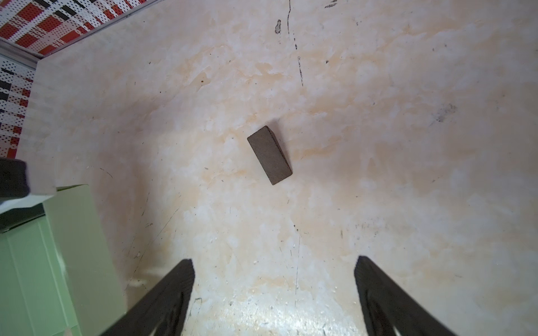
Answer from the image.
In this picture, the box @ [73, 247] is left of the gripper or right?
Left.
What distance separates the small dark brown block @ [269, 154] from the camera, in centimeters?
~23.2 centimeters.
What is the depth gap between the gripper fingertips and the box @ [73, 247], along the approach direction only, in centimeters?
~8.3 centimeters.
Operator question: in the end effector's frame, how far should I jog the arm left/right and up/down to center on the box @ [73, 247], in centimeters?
21.2 centimeters left; 7.9 centimeters down.
